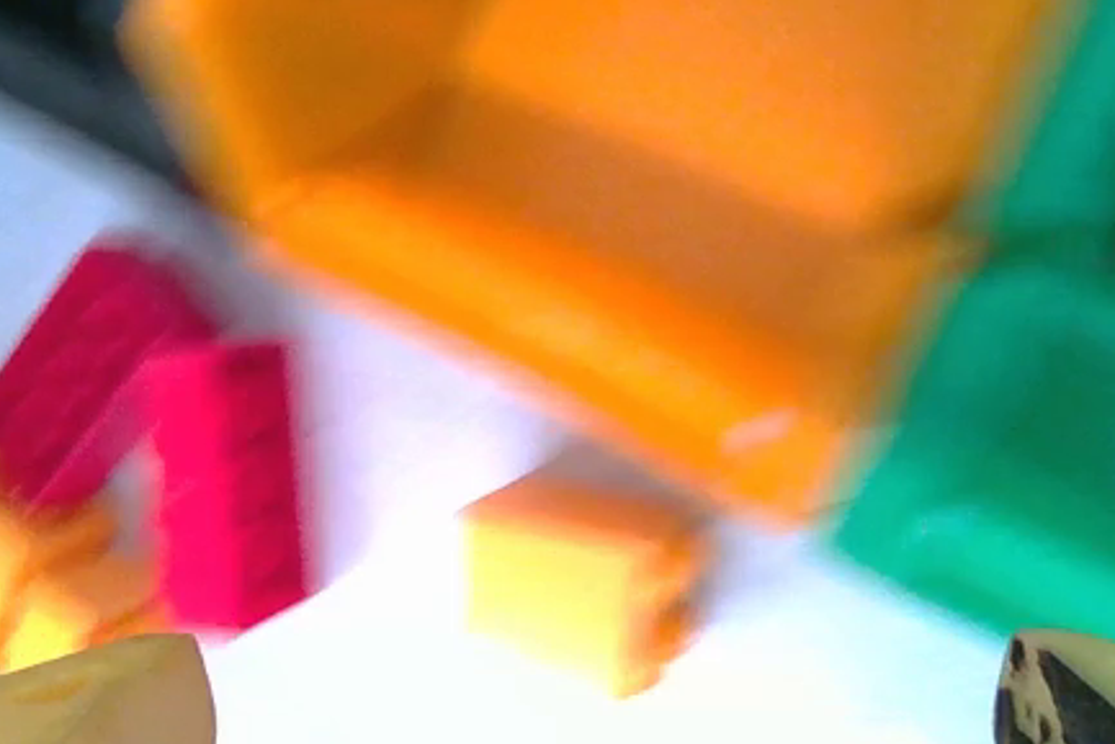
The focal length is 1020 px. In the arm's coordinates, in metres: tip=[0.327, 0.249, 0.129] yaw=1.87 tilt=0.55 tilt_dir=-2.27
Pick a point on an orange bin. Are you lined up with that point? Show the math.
Orange bin: pixel (593, 21)
Spot straight below the gripper: (750, 518)
Error right in the picture ≈ -0.037 m
Error up in the picture ≈ 0.094 m
Picture right, in the arm's axes = (cos(yaw), sin(yaw)) = (cos(1.87), sin(1.87)) = (-0.295, 0.956)
Picture up, in the arm's axes = (-sin(yaw), cos(yaw)) = (-0.956, -0.295)
Move = error right · picture right + error up · picture up = -0.037 · (-0.295, 0.956) + 0.094 · (-0.956, -0.295) = (-0.079, -0.063) m
New position = tip + move = (0.327, 0.249) + (-0.079, -0.063) = (0.248, 0.186) m
Length of the move = √((-0.079)² + (-0.063)²) = 0.101 m
Lined up (within 0.02 m)? 0.101 ≥ 0.02, so no
